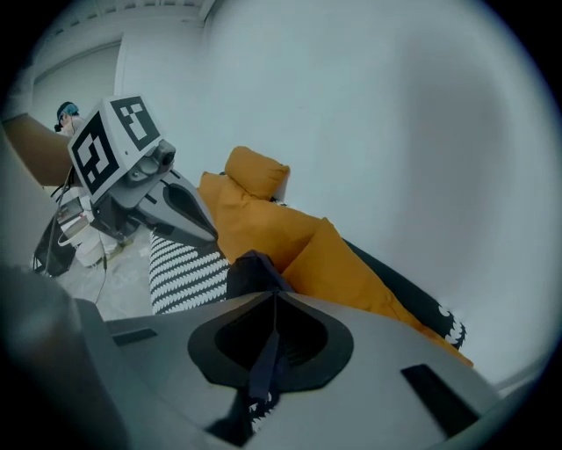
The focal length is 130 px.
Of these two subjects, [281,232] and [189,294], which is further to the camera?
[189,294]

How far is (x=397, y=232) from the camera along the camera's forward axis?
255 millimetres

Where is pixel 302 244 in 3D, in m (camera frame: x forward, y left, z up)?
(0.298, -0.051, -0.044)

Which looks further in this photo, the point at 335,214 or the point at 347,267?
the point at 335,214

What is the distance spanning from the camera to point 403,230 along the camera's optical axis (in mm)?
243

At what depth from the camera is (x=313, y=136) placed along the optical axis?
13.73 inches

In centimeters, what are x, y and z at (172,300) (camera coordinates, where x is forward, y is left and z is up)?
(38.5, 41.4, -28.7)

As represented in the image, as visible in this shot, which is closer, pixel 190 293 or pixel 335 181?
pixel 335 181

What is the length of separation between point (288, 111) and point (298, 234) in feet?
1.39

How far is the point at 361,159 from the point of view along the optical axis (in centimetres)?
27.6

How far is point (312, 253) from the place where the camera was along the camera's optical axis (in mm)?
241

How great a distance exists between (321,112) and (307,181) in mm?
213

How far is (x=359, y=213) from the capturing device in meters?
0.32

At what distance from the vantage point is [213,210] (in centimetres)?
71.5

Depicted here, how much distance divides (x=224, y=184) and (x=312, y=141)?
0.40 m

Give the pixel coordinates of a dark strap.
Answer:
(263, 359)

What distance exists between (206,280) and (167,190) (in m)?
0.48

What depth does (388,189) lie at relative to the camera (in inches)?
9.81
